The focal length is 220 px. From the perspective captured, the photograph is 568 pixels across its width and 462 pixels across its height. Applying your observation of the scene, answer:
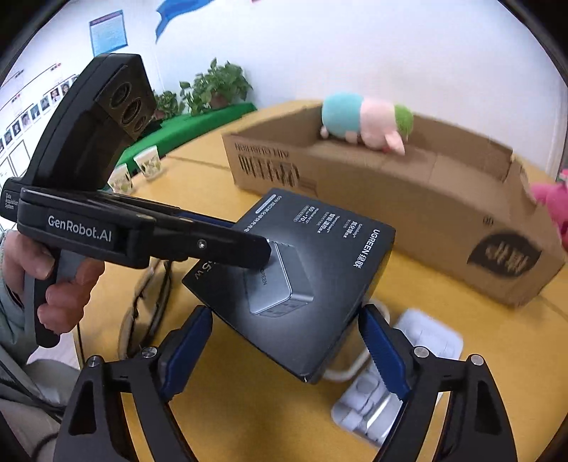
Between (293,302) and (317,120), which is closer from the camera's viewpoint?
(293,302)

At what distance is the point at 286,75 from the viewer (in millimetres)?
913

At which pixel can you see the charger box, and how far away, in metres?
[319,269], 0.107 metres

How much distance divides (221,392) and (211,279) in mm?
94

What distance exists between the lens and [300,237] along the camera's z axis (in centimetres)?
12.1

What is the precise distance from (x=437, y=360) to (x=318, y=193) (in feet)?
0.624

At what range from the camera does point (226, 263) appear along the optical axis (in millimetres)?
96

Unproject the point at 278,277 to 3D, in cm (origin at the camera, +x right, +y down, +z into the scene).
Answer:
(-0.3, 1.5, 10.3)

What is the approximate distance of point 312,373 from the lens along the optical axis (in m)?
0.078

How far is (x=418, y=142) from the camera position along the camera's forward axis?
1.212 feet

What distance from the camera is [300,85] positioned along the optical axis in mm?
915

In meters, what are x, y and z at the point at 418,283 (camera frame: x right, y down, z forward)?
(0.124, 0.034, 0.174)

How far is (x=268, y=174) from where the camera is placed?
256 millimetres

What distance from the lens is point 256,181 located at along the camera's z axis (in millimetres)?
285

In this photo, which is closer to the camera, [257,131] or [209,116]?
[257,131]

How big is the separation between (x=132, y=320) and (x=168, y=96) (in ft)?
7.606

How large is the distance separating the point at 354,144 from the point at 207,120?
99.6 cm

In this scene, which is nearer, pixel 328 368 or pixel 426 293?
pixel 328 368
